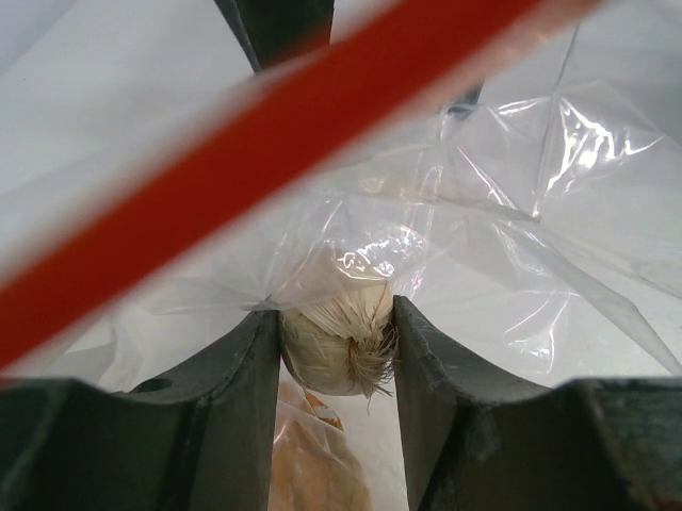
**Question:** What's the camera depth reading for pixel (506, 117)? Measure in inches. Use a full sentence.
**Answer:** From the look of it, pixel (506, 117) is 12.3 in from the camera.

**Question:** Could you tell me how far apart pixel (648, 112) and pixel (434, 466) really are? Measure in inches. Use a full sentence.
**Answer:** The segment joining pixel (648, 112) and pixel (434, 466) has a length of 12.6 in.

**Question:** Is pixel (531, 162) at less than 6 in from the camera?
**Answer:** No

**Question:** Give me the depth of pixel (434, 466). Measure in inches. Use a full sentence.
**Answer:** In this image, the depth of pixel (434, 466) is roughly 3.3 in.

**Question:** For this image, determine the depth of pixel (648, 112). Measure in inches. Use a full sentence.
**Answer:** Relative to the camera, pixel (648, 112) sits at a depth of 11.4 in.

